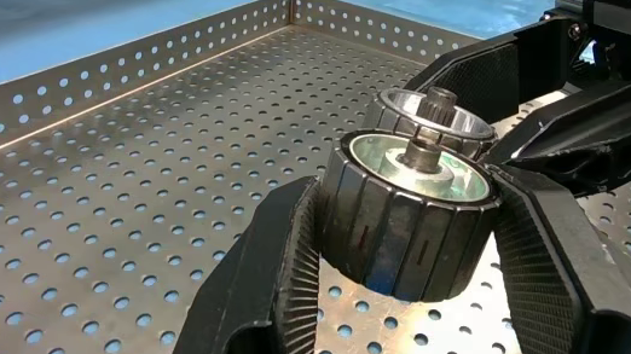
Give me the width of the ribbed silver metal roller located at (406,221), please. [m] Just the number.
0.031

